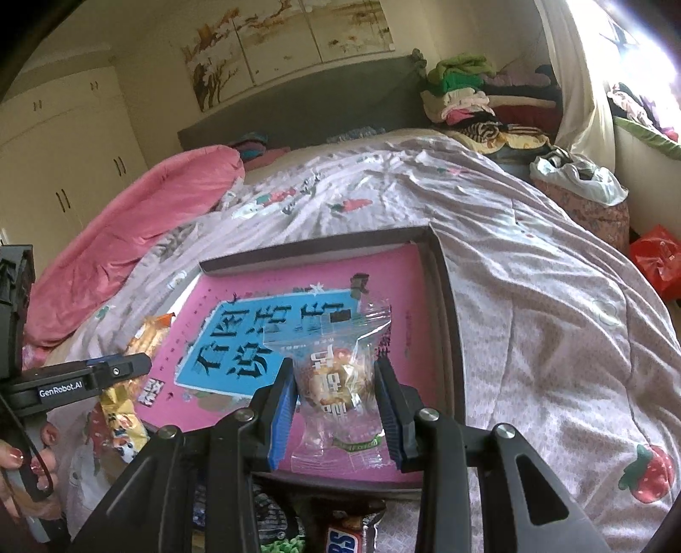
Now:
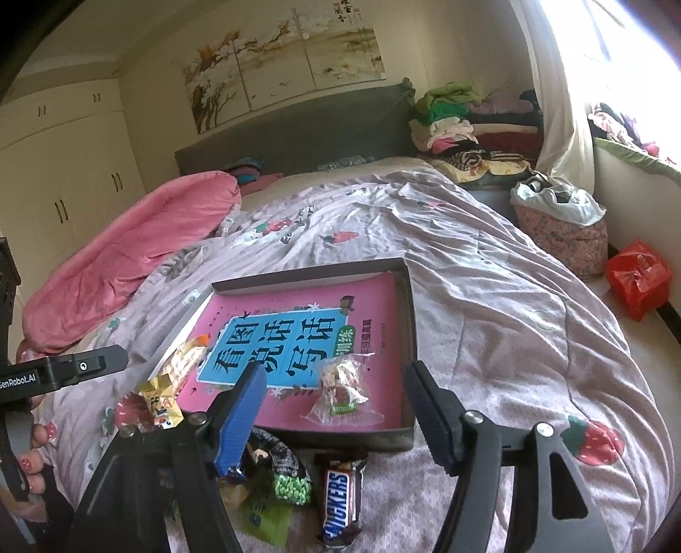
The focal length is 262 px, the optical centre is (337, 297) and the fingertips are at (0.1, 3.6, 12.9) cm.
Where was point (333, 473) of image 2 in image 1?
[336, 532]
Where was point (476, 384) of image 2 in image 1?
[528, 398]
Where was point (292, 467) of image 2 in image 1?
[277, 529]
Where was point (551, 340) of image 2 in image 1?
[614, 340]
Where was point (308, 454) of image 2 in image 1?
[303, 498]
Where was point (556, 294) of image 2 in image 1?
[613, 280]
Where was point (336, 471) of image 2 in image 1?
[341, 530]
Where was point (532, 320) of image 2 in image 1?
[593, 313]
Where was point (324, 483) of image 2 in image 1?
[323, 542]
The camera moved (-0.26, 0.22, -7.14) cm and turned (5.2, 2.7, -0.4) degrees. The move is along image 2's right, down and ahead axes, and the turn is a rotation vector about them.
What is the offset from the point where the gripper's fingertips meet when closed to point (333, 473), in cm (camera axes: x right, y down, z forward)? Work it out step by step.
Same point in image 1: (336, 532)
Lens distortion: too large to triangulate
Depth ~ 15.1 cm
Right of the camera ~ -0.3 cm
Down from the camera ~ 12.1 cm
From the fingertips = (right, down, depth) - fingertips = (-0.3, 12.1, 15.1) - (0.1, 3.6, 12.9) = (-0.4, 8.5, 2.2) cm
If I closed now, would that point be between the fingertips? no
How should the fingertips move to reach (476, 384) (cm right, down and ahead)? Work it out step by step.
Same point in image 1: (528, 398)
Lens distortion: too large to triangulate
Depth ~ 19.7 cm
Right of the camera ~ 12.1 cm
Down from the camera ~ 7.6 cm
From the fingertips = (right, down, depth) - fingertips = (12.1, 7.6, 19.7) - (0.1, 3.6, 12.9) = (12.0, 4.0, 6.8) cm
If I closed now, would that point be between the fingertips? no
